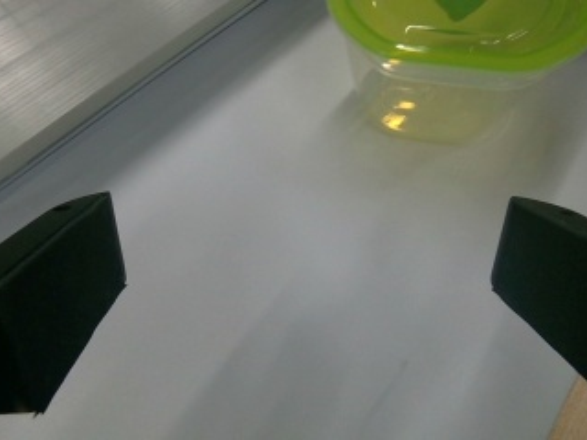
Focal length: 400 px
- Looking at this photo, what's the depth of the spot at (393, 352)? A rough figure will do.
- approximately 14 centimetres
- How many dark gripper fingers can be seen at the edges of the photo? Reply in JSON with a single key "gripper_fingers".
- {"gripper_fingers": 2}
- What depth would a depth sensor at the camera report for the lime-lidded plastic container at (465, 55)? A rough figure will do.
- approximately 13 centimetres
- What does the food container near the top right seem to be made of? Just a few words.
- Clear plastic
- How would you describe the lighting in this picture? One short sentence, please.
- The lighting is rather dim, with soft shadows across the pale surface.
